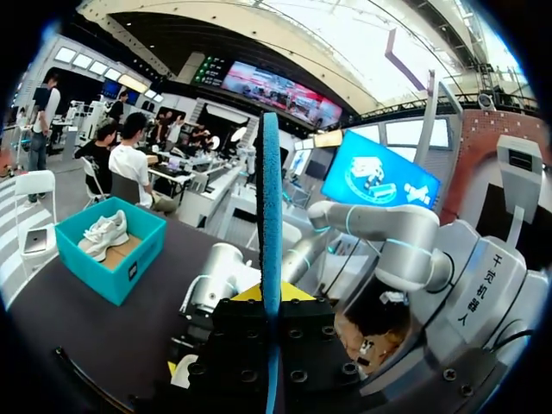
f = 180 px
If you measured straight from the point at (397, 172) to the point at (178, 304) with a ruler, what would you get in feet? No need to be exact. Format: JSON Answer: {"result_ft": 6}
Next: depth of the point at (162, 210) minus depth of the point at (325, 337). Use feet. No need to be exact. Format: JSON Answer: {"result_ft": 5}
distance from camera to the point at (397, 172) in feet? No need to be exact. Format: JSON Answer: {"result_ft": 4}
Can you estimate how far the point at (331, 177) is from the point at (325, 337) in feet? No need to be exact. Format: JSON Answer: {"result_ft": 5}
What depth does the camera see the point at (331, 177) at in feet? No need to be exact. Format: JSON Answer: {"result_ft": 5}
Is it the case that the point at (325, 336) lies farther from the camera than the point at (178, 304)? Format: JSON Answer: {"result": false}
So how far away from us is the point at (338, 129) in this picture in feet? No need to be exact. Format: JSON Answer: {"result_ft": 18}
